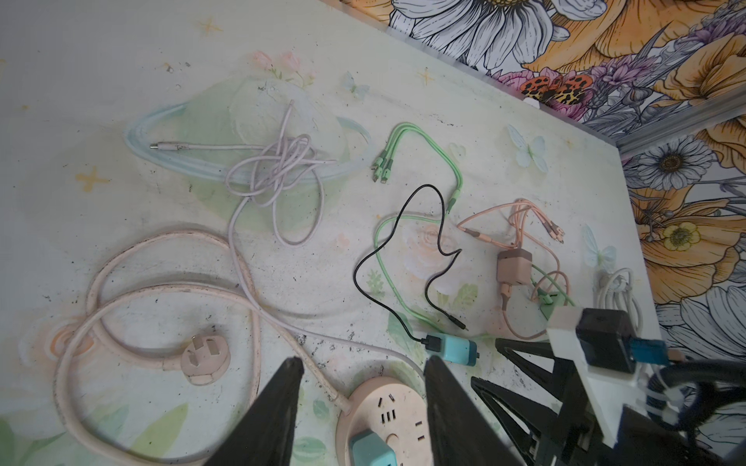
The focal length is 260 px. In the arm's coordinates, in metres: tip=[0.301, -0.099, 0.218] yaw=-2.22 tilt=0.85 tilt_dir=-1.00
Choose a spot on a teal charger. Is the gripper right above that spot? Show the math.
Teal charger: pixel (369, 447)
Spot straight below the gripper: (291, 338)
Offset right in the image ≈ 0.067 m
Offset up in the image ≈ -0.082 m
Image right, in the arm's axes = (cos(yaw), sin(yaw)) = (cos(-2.22), sin(-2.22)) = (-0.605, -0.797)
Image up, in the arm's axes = (-sin(yaw), cos(yaw)) = (0.797, -0.605)
Move = offset right × image right + offset up × image up = 0.067 × (-0.605, -0.797) + (-0.082) × (0.797, -0.605) = (-0.106, -0.004) m
Goal = tip + move = (0.301, -0.099) + (-0.106, -0.004) = (0.195, -0.103) m
Distance to move = √((-0.106)² + (-0.004)²) = 0.106 m
Lined up (within 0.02 m)? 0.106 ≥ 0.02, so no
